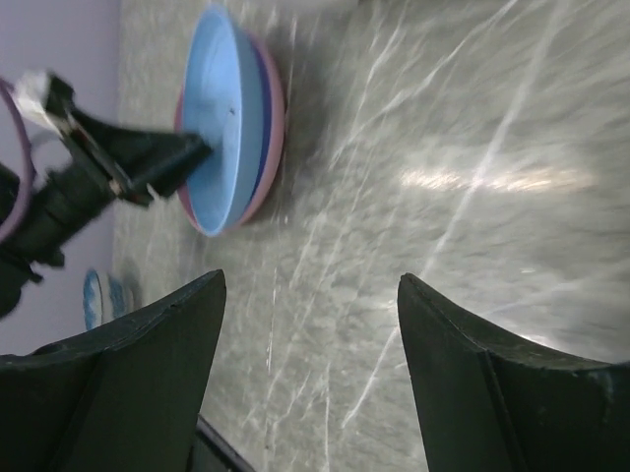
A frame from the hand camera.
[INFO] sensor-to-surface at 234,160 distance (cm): 38.1
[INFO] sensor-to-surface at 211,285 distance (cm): 13.2
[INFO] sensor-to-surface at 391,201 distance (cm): 26.2
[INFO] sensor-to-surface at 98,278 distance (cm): 59.4
